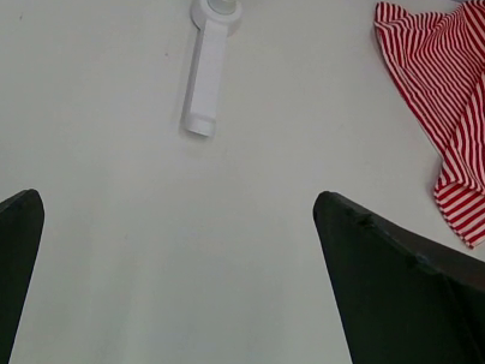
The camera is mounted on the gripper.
(1) How far from the camera would you say the table at (355, 129) is? No need to be exact. Reply in plain English.
Solution: The camera sees the table at (355, 129) at a depth of 572 mm.
(2) How far from the camera would you say point (442, 203) is? No need to be exact. Reply in plain English.
Solution: The camera sees point (442, 203) at a depth of 554 mm.
(3) How far from the camera would you say point (309, 232) is? No need to be exact. Reply in plain English.
Solution: The camera sees point (309, 232) at a depth of 489 mm.
(4) How far from the camera would you say point (63, 13) is? No need to be exact. Reply in plain English.
Solution: The camera sees point (63, 13) at a depth of 509 mm.
(5) How far from the camera would you say point (189, 53) is? No need to be exact. Reply in plain English.
Solution: The camera sees point (189, 53) at a depth of 541 mm.
(6) How far from the camera would you say point (126, 361) is? No need to be exact. Reply in plain English.
Solution: The camera sees point (126, 361) at a depth of 381 mm.
